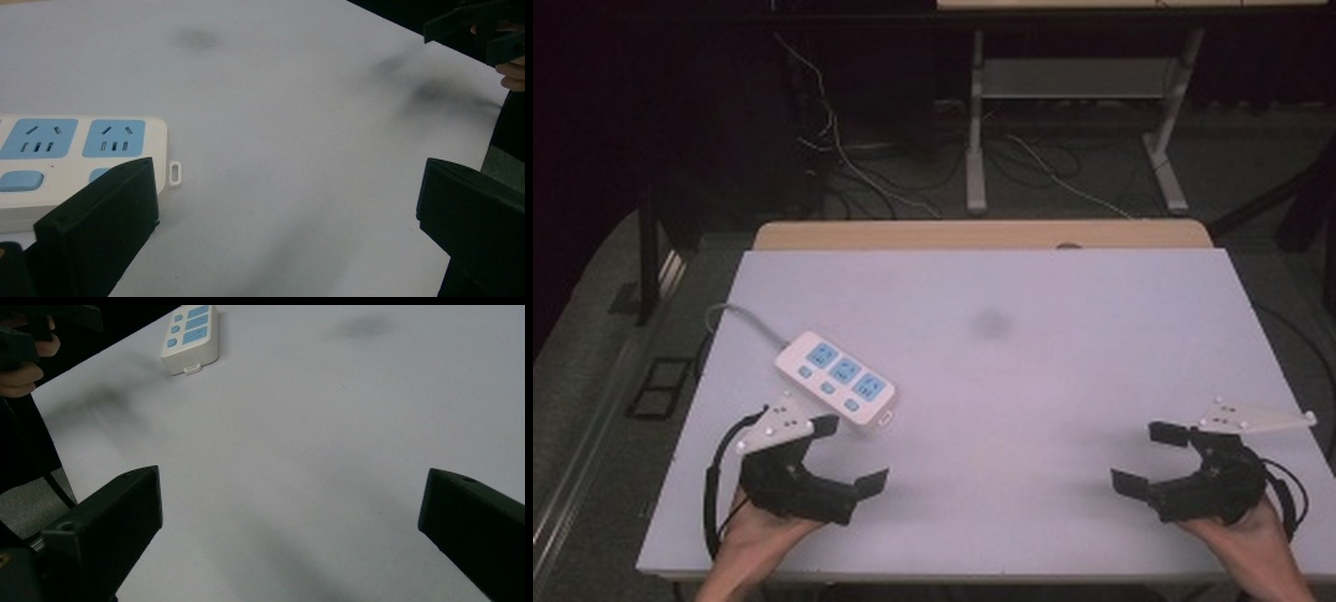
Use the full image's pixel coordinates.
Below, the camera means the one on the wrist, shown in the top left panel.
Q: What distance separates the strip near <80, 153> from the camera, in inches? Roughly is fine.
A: 7in
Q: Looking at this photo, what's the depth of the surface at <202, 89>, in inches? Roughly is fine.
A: 11in
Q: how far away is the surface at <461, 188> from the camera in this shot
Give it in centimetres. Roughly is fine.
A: 7cm
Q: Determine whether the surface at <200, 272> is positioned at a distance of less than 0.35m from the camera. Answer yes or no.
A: yes
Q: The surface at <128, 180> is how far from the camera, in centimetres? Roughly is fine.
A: 7cm
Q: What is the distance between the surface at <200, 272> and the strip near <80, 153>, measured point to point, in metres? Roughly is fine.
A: 0.10m
